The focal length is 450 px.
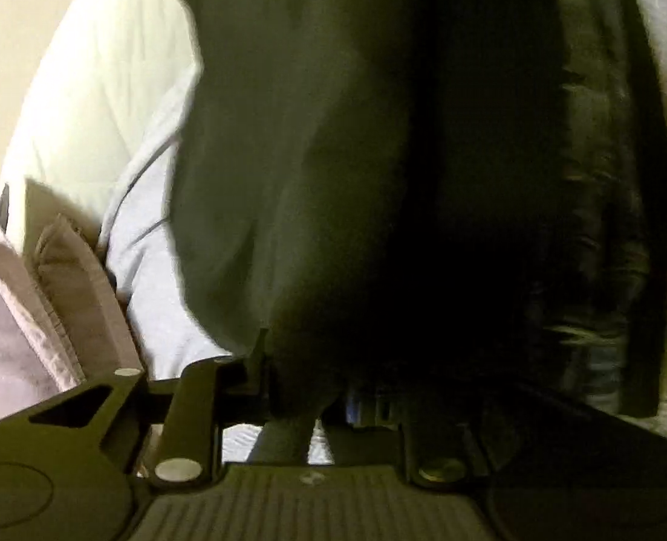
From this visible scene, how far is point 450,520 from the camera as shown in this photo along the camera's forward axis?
52 millimetres

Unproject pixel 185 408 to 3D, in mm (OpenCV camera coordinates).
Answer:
(-28, 27, 80)

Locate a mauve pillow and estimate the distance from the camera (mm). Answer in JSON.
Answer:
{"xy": [13, 329], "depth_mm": 407}

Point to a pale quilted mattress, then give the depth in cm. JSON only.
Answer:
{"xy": [109, 46], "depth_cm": 38.3}

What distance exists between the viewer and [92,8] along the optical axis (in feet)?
1.186

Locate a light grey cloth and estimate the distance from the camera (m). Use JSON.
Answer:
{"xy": [152, 257], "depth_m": 0.472}

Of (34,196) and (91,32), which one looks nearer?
(91,32)

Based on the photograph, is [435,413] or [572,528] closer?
[572,528]

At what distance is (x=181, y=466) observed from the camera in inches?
2.43

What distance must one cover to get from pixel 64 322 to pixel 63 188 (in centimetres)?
17.3

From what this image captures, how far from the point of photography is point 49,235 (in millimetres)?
523

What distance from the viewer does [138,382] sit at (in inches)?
3.39

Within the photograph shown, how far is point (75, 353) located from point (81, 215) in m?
0.182

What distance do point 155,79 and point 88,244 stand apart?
0.271 m

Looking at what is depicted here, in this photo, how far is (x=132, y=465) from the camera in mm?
67

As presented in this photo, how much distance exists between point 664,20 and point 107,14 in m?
0.476

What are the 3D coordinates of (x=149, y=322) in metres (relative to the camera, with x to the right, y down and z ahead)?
(-0.212, 0.063, 0.492)

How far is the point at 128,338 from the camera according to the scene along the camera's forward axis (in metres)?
0.516

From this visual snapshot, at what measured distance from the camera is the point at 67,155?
1.532 ft

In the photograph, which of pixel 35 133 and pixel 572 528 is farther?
pixel 35 133
